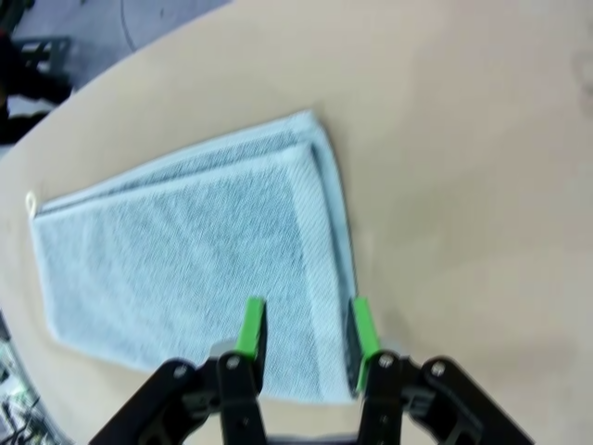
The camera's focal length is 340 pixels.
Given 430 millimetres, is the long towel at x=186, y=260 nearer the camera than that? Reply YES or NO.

YES

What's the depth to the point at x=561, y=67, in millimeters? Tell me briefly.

Depth: 117 millimetres.

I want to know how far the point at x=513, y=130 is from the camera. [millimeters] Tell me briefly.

Depth: 136 millimetres.

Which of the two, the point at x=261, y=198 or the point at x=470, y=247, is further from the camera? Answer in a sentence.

I'd go with the point at x=261, y=198.

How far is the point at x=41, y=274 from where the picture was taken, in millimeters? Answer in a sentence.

It's about 333 millimetres away.

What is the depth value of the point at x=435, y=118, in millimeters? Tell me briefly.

About 150 millimetres from the camera.

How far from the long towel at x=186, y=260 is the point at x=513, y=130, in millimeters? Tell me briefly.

Best guess: 219 millimetres.

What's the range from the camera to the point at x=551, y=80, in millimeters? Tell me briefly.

About 121 millimetres.

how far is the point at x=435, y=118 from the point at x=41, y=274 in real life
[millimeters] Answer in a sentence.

They're about 448 millimetres apart.

